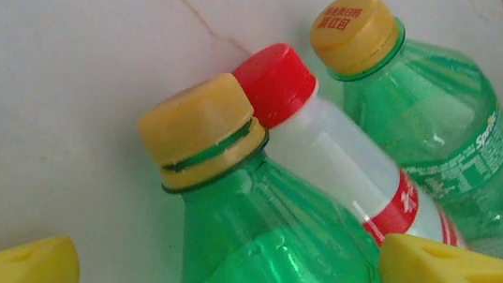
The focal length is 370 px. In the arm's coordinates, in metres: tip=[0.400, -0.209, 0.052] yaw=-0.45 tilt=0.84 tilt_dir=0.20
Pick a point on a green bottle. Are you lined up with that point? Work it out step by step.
Green bottle: at (279, 262)
Spot straight below the gripper: (226, 254)
Offset right in the image ≈ 0.006 m
Offset up in the image ≈ -0.001 m
Image right, in the arm's axes = (cos(yaw), sin(yaw)) = (cos(-0.45), sin(-0.45)) = (0.900, -0.435)
Image up, in the arm's axes = (-sin(yaw), cos(yaw)) = (0.435, 0.900)
Move = offset right × image right + offset up × image up = 0.006 × (0.900, -0.435) + (-0.001) × (0.435, 0.900) = (0.005, -0.004) m
New position = tip + move = (0.400, -0.209) + (0.005, -0.004) = (0.405, -0.213) m
Distance to move = √(0.005² + (-0.004)²) = 0.006 m
Lined up (within 0.02 m)? 0.006 < 0.02, so yes
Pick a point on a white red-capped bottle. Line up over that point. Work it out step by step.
White red-capped bottle: at (317, 141)
Spot straight below the gripper: (226, 254)
Offset right in the image ≈ 0.045 m
Offset up in the image ≈ 0.026 m
Image right, in the arm's axes = (cos(yaw), sin(yaw)) = (cos(-0.45), sin(-0.45)) = (0.900, -0.435)
Image up, in the arm's axes = (-sin(yaw), cos(yaw)) = (0.435, 0.900)
Move = offset right × image right + offset up × image up = 0.045 × (0.900, -0.435) + 0.026 × (0.435, 0.900) = (0.052, 0.004) m
New position = tip + move = (0.400, -0.209) + (0.052, 0.004) = (0.452, -0.205) m
Distance to move = √(0.052² + 0.004²) = 0.052 m
Lined up to begin with (within 0.02 m)? 0.052 ≥ 0.02, so no
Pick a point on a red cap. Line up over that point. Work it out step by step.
Red cap: at (274, 80)
Spot straight below the gripper: (226, 254)
Offset right in the image ≈ 0.027 m
Offset up in the image ≈ 0.047 m
Image right, in the arm's axes = (cos(yaw), sin(yaw)) = (cos(-0.45), sin(-0.45)) = (0.900, -0.435)
Image up, in the arm's axes = (-sin(yaw), cos(yaw)) = (0.435, 0.900)
Move = offset right × image right + offset up × image up = 0.027 × (0.900, -0.435) + 0.047 × (0.435, 0.900) = (0.045, 0.031) m
New position = tip + move = (0.400, -0.209) + (0.045, 0.031) = (0.445, -0.178) m
Distance to move = √(0.045² + 0.031²) = 0.055 m
Lined up to begin with (within 0.02 m)? 0.055 ≥ 0.02, so no
